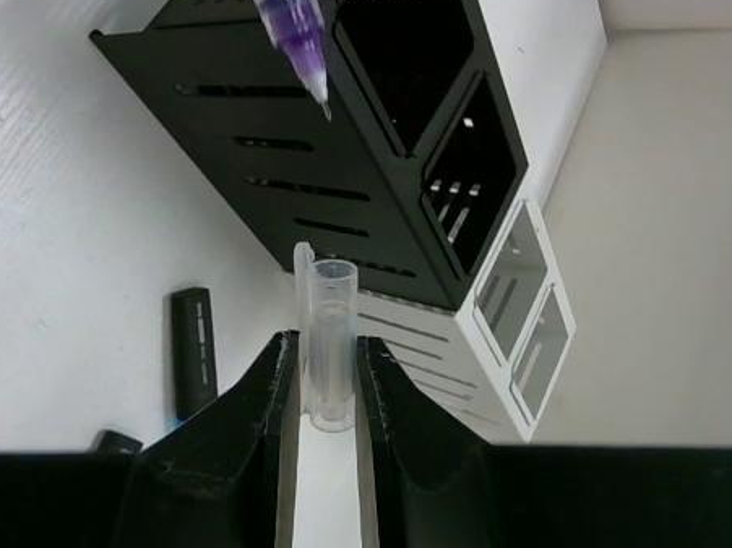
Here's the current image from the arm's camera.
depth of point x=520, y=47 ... 64 cm
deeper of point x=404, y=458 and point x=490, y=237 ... Point x=490, y=237
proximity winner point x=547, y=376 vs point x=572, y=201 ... Point x=547, y=376
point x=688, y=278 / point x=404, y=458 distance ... 66 cm
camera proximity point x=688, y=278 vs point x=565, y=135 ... Point x=688, y=278
